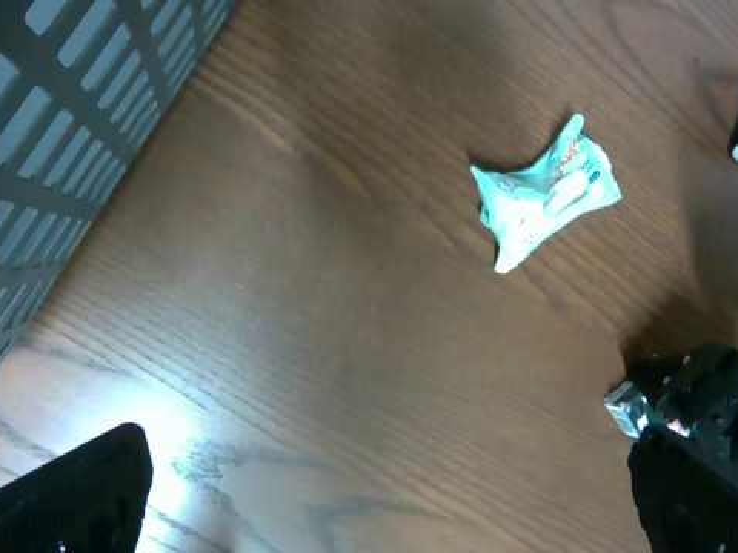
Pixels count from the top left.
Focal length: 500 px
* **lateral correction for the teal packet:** right
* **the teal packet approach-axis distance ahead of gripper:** 27.8 cm
